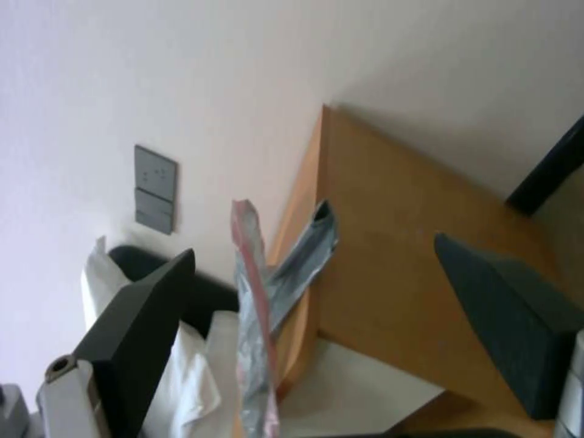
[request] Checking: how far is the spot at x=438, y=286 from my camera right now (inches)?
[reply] The depth is 14.3 in.
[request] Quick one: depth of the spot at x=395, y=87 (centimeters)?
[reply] Close to 47.8 cm.
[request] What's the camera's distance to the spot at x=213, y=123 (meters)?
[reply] Its depth is about 0.549 m.
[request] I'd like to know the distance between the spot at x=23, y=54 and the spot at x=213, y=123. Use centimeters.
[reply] Close to 36.0 cm.
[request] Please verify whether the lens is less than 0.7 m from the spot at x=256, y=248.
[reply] Yes
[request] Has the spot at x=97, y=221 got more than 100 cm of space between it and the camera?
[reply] No
